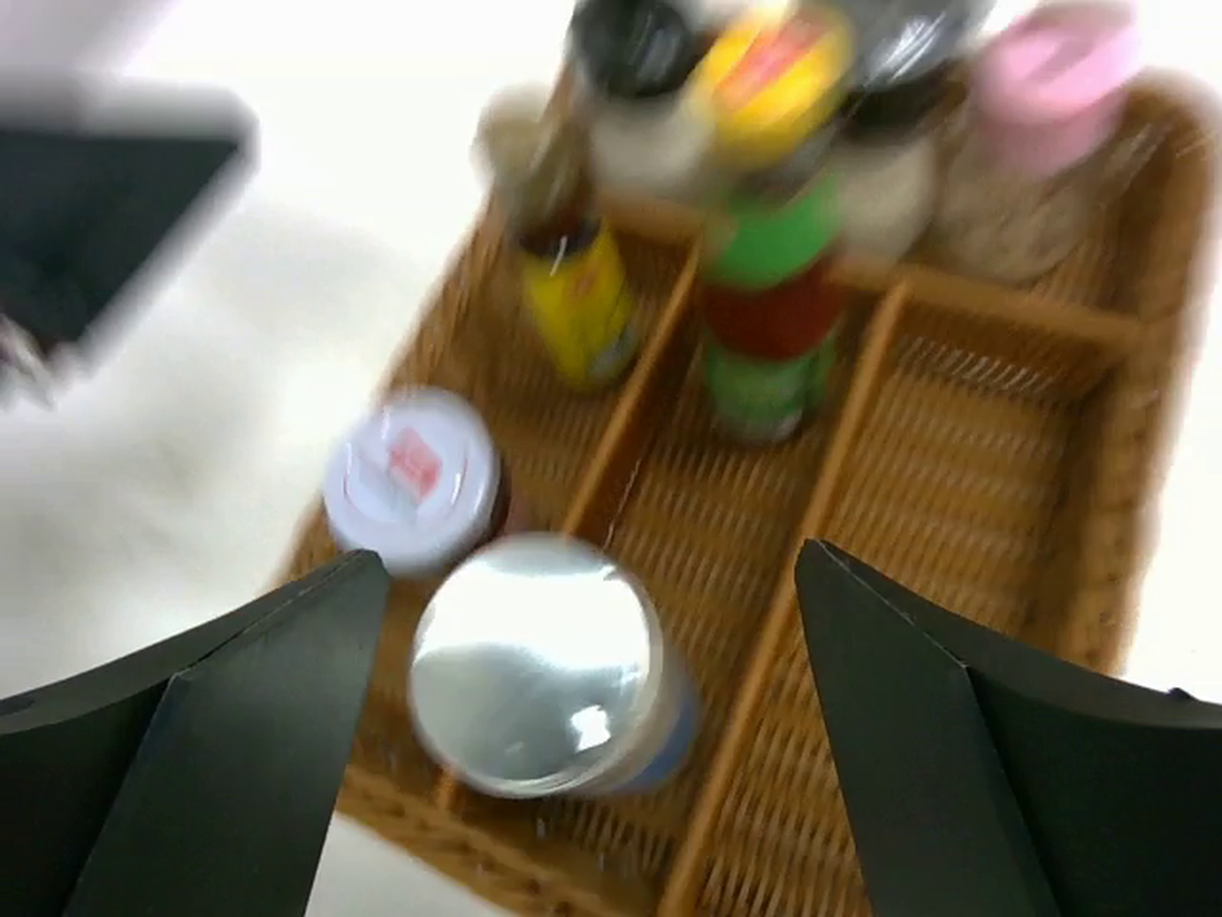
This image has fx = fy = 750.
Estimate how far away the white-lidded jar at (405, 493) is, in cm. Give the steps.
Real size ≈ 6.4 cm
Opposite edges: (337, 539), (490, 438)
Apparent size = √((490 − 337)² + (539 − 438)²) = 183 px
Distance from the camera = focal length × real size ÷ apparent size = 750 × 6.4 ÷ 183 = 26.2 cm
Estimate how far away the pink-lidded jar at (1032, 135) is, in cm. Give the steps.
Real size ≈ 5.6 cm
Opposite edges: (960, 118), (1107, 154)
Apparent size = √((1107 − 960)² + (154 − 118)²) = 151 px
Distance from the camera = focal length × real size ÷ apparent size = 750 × 5.6 ÷ 151 = 27.8 cm
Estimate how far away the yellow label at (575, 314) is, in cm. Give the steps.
Real size ≈ 4.1 cm
Opposite edges: (540, 327), (630, 296)
Apparent size = √((630 − 540)² + (327 − 296)²) = 95 px
Distance from the camera = focal length × real size ÷ apparent size = 750 × 4.1 ÷ 95 = 32.4 cm
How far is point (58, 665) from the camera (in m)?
0.38
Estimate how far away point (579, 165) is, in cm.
25.4
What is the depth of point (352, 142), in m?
0.48
